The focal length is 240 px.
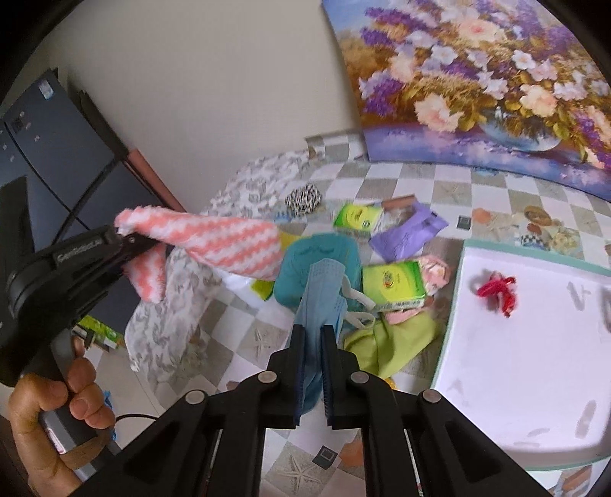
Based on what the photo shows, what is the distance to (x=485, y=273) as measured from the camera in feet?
0.73

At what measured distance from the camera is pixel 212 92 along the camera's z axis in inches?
21.60

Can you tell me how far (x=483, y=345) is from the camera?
0.18 m

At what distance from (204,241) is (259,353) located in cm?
18.7

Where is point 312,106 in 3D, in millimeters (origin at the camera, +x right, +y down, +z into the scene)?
(7, -419, 498)

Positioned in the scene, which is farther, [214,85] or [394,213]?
[214,85]

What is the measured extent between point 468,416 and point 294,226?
1.280 feet

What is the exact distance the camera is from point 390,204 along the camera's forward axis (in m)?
0.35

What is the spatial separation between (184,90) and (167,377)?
87.8cm

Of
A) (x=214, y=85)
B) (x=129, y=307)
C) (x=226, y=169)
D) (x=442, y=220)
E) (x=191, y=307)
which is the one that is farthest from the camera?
(x=129, y=307)

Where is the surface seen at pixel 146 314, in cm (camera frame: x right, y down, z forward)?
(-42.2, 11.7, 49.2)

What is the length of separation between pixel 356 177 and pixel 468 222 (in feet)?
0.78

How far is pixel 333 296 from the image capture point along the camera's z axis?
133 millimetres

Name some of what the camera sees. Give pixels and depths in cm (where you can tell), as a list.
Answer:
- teal cloth [305,263]
- checkered table [420,183]: 35.1 cm
- lime green cloth [397,340]: 21.0 cm
- light blue face mask [323,298]: 13.0 cm
- white tray [535,382]
- purple packet [408,233]: 27.5 cm

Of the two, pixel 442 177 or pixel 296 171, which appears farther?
pixel 296 171

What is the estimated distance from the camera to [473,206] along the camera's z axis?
280 millimetres

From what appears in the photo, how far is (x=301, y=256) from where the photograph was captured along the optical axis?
242 mm

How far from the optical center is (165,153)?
0.96 metres
